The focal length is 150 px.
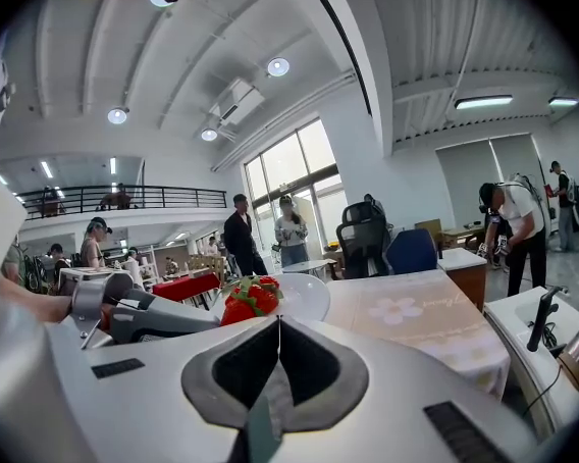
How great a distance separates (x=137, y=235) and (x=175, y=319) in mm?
6878

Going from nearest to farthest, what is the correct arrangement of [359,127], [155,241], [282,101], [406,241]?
[406,241]
[359,127]
[282,101]
[155,241]

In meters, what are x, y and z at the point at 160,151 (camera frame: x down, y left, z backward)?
(-2.997, 4.621, -4.201)

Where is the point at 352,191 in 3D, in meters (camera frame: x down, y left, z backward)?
(-1.046, -1.622, -3.807)

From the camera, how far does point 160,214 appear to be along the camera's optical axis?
3.910 meters

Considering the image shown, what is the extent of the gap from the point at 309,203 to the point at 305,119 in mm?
2821

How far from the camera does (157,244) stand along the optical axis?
5.358 metres

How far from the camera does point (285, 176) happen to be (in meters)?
5.090

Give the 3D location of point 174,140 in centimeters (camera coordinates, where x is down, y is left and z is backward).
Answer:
(-362.4, 437.4, -460.4)

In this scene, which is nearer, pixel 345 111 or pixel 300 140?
pixel 345 111

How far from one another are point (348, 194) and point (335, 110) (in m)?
2.503

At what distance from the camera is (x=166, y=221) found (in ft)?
13.351

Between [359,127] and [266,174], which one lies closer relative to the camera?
[359,127]

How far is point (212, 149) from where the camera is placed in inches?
230.52

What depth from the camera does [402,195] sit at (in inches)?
124.78

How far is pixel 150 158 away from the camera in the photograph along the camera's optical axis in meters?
3.931

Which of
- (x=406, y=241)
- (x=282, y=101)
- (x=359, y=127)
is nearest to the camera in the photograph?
(x=406, y=241)

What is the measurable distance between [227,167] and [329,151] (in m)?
4.133

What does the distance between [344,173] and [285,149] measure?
2343mm

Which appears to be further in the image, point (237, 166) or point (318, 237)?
point (237, 166)

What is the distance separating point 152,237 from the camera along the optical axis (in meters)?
4.994

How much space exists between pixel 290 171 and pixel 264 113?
2.278 metres

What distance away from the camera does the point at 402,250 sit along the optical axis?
3.747 ft
